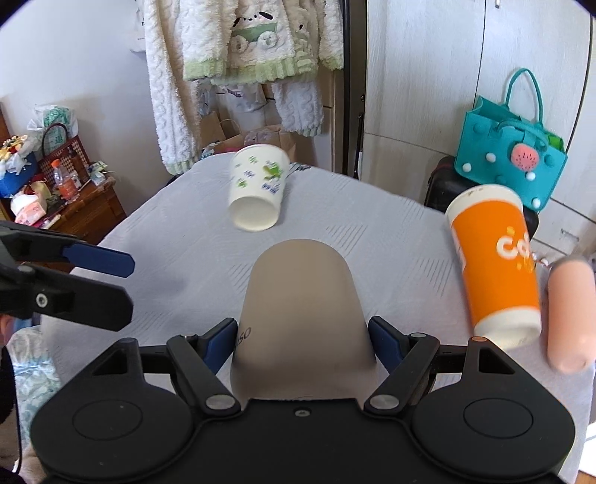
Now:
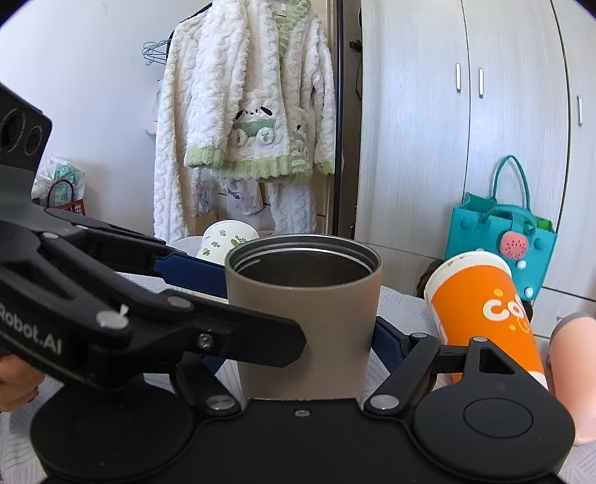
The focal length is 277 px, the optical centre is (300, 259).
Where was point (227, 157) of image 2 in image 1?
[229, 64]
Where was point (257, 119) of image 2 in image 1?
[257, 24]
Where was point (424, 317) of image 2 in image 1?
[444, 232]
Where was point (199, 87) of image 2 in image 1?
[188, 3]
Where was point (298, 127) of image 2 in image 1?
[300, 26]
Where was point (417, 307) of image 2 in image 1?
[438, 222]
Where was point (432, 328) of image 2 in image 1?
[451, 247]
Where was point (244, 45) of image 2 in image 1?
out of view
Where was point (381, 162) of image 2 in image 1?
[390, 58]
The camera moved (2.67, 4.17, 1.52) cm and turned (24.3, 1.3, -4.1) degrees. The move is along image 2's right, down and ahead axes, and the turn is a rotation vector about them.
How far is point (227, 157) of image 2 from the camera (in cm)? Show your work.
In image 1: (229, 64)
Lens distortion: too large to triangulate
Depth ≈ 66.8 cm
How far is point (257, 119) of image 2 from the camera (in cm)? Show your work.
In image 1: (257, 24)
Lens distortion: too large to triangulate
Depth ≈ 63.8 cm
